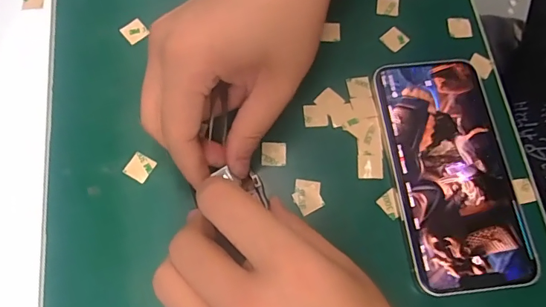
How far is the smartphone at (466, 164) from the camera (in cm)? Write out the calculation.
Opposite edges: (431, 61), (482, 291)
Actual size across the view ≈ 14.5 cm
Size in pixels = sqrt((482 - 431)^2 + (291 - 61)^2) = 236 px
Focal length ≈ 430 px
Distance = focal length * actual size / size in pixels = 430 * 14.5 / 236 = 26.4 cm
